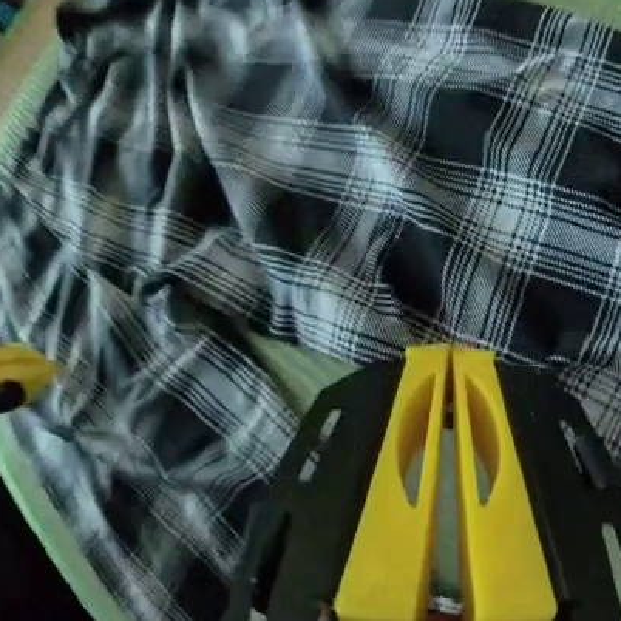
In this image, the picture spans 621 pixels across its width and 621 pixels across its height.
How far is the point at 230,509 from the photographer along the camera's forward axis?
0.280m

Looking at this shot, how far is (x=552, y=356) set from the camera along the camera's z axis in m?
0.202

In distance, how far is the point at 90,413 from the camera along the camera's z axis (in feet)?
1.178

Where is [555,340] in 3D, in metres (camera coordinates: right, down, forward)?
(0.127, 0.014, 0.202)

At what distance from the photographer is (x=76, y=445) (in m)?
0.365

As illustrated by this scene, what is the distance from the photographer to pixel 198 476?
298 mm

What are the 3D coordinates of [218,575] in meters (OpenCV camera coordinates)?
(-0.076, 0.181, 0.276)

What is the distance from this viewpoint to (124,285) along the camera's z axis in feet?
1.193

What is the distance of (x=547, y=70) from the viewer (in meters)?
0.225

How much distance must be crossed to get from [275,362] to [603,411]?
0.201m

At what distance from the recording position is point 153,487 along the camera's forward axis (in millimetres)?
317

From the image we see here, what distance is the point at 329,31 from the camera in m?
0.315

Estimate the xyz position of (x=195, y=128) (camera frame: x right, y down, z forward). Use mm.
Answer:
(-99, -145, 344)
